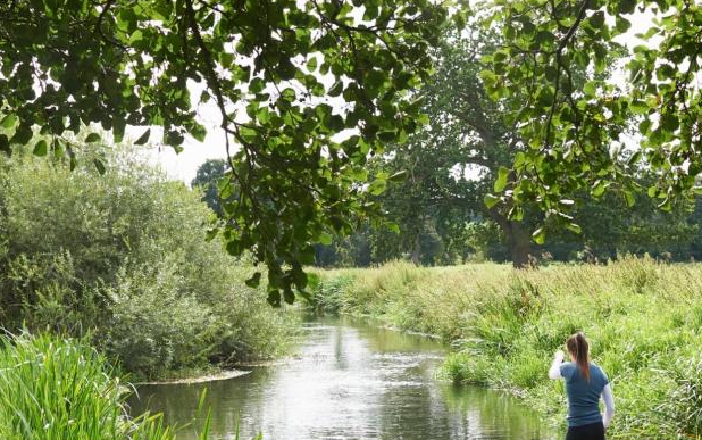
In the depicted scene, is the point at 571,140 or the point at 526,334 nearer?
the point at 571,140

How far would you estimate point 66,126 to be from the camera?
13.4 ft

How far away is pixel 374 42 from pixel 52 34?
115cm

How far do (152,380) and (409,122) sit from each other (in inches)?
677

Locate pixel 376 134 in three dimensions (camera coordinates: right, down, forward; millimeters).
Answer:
(95, -306, 3860)

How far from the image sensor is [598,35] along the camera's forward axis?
4156 millimetres

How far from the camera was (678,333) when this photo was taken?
14.3 meters

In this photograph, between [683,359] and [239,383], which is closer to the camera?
[683,359]

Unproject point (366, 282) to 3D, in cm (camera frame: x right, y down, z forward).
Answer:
(61, 244, 4114)

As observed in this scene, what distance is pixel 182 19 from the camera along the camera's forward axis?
3831 mm

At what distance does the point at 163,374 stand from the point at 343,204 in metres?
17.2

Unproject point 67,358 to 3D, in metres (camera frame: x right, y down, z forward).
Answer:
(-2.42, 1.20, 9.25)

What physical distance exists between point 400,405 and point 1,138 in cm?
1321

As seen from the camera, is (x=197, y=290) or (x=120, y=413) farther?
(x=197, y=290)

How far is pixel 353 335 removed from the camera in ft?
103

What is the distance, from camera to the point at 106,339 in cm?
1938

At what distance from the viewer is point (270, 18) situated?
3580 millimetres

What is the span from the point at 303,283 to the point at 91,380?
5.19 m

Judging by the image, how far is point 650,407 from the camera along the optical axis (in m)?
12.6

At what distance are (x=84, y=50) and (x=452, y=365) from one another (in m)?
16.4

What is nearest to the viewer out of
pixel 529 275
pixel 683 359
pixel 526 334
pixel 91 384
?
pixel 91 384

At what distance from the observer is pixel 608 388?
9277mm

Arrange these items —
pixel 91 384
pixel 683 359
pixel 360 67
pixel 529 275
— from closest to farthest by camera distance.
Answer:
pixel 360 67
pixel 91 384
pixel 683 359
pixel 529 275
